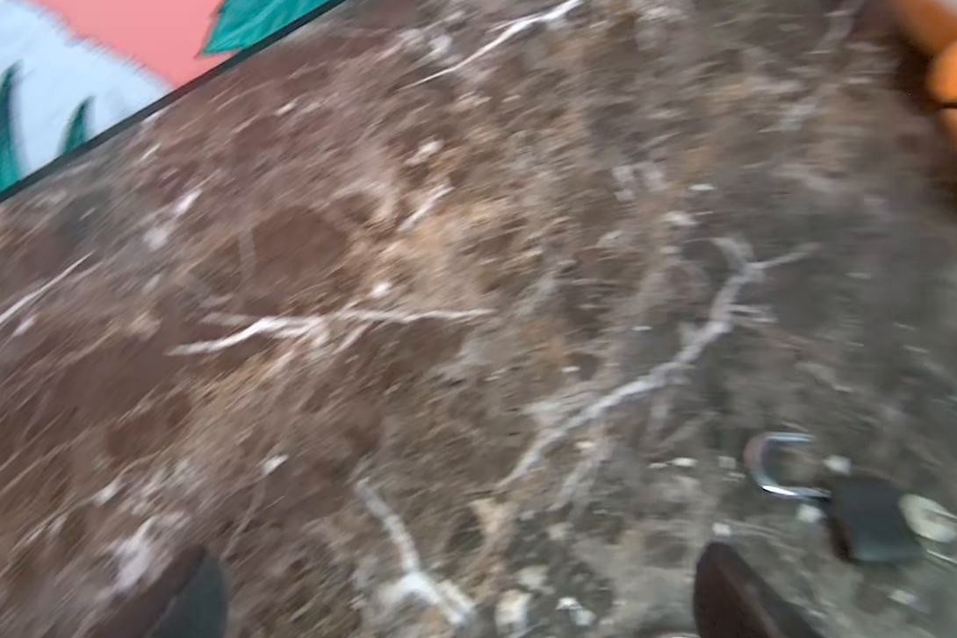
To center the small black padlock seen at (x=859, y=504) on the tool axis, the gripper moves 7.0 inches to the right and 4.8 inches down.
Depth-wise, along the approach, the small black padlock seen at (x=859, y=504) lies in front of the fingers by 4.5 inches.
